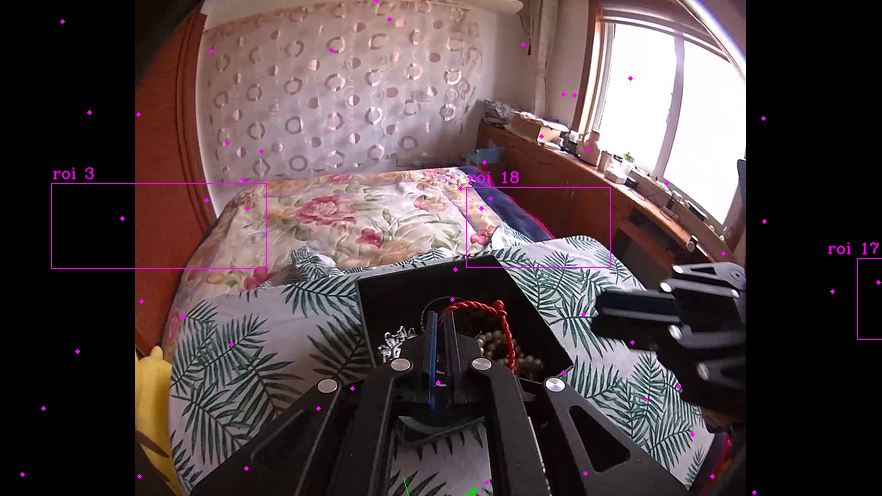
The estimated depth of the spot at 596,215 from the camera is 1.12 m.
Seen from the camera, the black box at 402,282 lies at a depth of 0.19 m.
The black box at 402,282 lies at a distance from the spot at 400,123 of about 1.88 m.
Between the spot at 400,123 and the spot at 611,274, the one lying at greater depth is the spot at 400,123.
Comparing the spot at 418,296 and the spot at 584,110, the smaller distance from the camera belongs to the spot at 418,296.
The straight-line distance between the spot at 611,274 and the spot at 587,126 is 1.81 m.
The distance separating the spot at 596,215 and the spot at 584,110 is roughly 0.97 m.
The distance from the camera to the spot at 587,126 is 1.40 m.
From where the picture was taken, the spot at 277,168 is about 1.45 m away.
